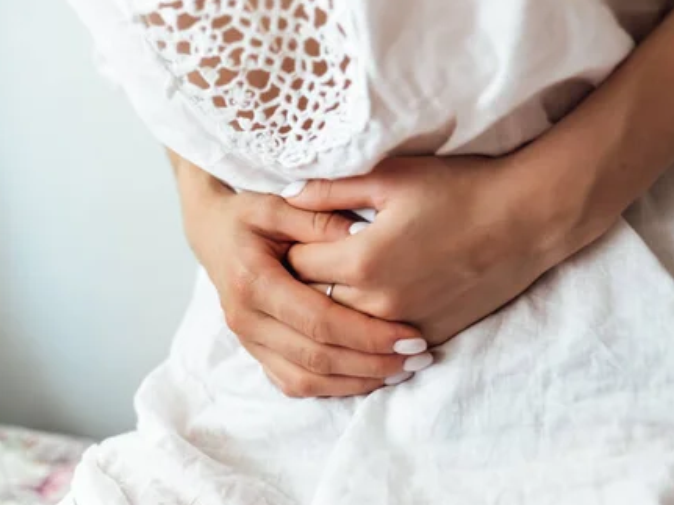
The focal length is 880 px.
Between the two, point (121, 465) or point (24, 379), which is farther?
point (24, 379)

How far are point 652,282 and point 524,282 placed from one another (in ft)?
0.24

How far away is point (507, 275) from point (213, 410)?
251 millimetres

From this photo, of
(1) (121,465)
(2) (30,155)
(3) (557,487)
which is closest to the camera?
(3) (557,487)

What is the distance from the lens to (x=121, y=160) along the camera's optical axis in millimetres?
1032

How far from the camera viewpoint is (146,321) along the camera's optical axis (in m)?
1.13

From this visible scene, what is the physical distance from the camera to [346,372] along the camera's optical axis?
55 cm

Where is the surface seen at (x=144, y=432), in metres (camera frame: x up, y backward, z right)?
(-0.13, -0.65, -0.14)

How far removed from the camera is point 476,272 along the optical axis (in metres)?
0.51

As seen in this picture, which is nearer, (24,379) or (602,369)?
(602,369)

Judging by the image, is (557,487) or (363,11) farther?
(557,487)

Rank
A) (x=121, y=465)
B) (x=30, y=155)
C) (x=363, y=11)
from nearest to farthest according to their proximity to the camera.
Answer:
(x=363, y=11)
(x=121, y=465)
(x=30, y=155)

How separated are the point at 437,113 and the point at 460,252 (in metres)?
0.09

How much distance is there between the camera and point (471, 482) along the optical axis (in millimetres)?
510

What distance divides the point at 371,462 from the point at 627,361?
160 millimetres

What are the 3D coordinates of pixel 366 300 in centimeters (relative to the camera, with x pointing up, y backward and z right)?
(-3, -54, 2)

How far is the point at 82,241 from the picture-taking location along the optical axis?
44.3 inches

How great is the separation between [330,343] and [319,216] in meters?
0.08

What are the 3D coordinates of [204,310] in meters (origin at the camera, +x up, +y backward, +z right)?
(-0.05, -0.70, -0.11)

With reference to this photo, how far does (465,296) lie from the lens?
0.52 meters

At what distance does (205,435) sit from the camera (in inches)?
24.8

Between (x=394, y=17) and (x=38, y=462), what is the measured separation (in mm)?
905

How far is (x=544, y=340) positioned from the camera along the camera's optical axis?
507 millimetres
